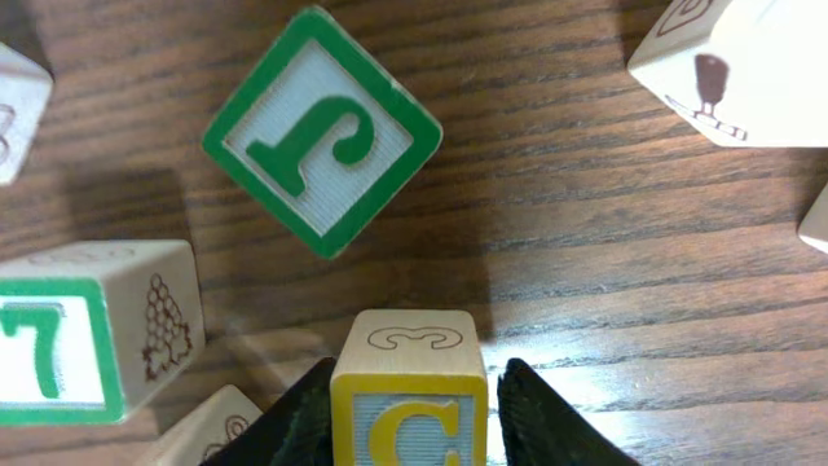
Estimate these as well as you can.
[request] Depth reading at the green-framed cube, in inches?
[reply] The scene depth at the green-framed cube is 2.7 in.
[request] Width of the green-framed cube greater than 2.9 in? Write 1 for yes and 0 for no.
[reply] 0
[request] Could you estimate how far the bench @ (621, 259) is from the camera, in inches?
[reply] The bench lies at roughly 4.0 in from the camera.
